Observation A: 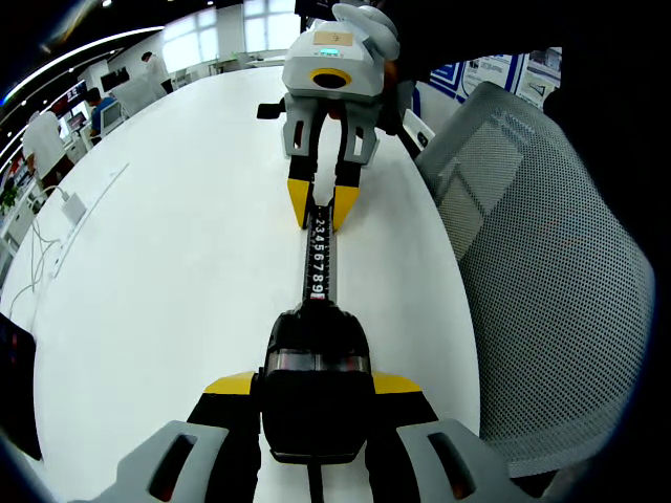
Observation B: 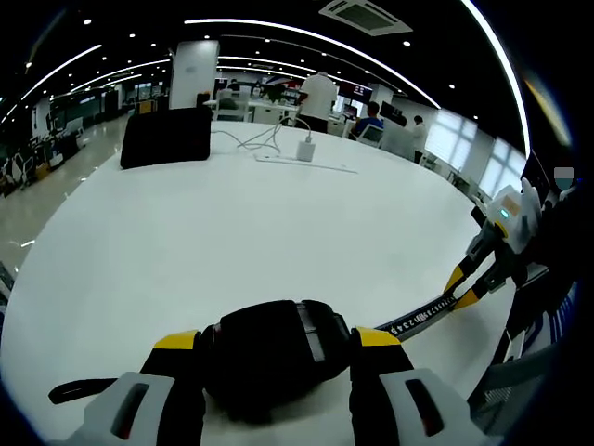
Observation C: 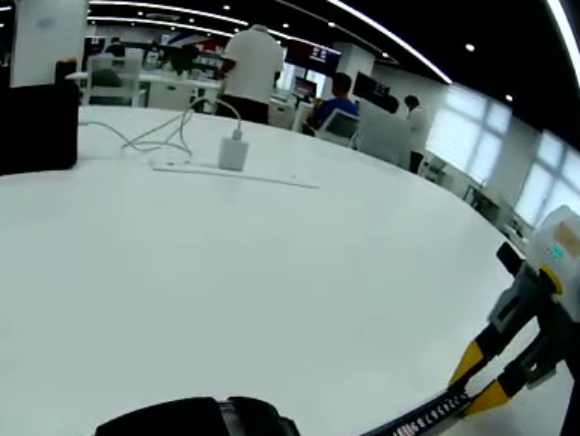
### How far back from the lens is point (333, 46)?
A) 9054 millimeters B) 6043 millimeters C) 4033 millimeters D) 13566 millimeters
B) 6043 millimeters

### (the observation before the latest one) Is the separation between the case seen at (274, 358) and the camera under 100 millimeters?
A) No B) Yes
B) Yes

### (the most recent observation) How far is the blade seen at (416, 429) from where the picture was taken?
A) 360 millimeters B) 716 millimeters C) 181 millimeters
C) 181 millimeters

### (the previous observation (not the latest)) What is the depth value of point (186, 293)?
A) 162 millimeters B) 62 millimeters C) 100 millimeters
A) 162 millimeters

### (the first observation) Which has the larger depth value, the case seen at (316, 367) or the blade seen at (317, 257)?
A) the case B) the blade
B) the blade

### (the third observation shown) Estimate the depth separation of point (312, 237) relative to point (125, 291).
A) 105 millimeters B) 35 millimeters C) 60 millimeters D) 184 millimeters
D) 184 millimeters

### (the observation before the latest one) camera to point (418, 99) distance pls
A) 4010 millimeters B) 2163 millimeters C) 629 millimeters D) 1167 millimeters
A) 4010 millimeters

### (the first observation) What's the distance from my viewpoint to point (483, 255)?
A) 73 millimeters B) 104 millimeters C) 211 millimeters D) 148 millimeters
C) 211 millimeters

